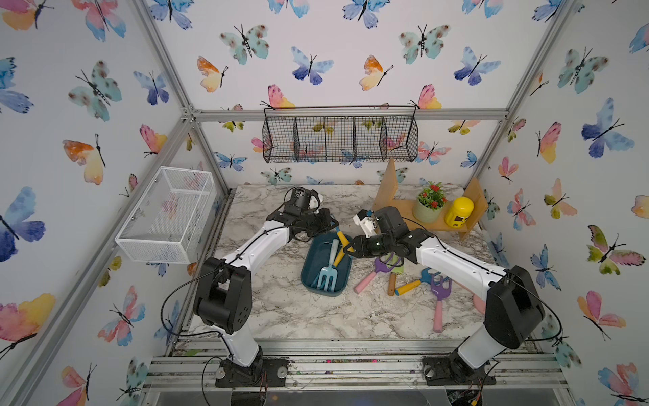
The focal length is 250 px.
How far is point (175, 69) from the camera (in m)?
0.842
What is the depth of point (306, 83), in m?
0.897
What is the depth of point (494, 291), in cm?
44.9
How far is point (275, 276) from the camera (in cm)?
94.9
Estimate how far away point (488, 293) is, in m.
0.450
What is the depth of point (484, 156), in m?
1.092
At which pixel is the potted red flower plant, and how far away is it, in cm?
(433, 191), 90.1 cm
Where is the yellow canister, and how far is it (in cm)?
(461, 207), 92.1 cm
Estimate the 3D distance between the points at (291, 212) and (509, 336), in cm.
54.9
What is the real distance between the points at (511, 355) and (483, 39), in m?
0.985
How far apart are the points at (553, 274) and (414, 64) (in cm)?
80.1
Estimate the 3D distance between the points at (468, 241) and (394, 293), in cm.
40.8
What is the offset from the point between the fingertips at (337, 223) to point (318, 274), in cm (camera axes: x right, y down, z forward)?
-6.7, 19.2, 5.9
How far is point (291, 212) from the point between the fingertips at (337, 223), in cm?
21.7
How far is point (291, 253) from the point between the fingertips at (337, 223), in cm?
25.7
